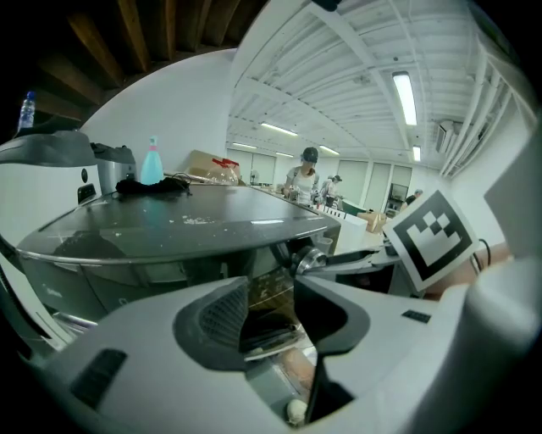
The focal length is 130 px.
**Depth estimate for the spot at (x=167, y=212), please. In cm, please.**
17.8

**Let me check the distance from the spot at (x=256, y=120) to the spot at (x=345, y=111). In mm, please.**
2480

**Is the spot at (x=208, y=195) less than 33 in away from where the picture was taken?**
Yes

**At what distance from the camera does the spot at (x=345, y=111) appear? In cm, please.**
208.8

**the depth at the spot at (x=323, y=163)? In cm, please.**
530.7

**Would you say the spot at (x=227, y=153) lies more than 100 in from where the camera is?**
Yes

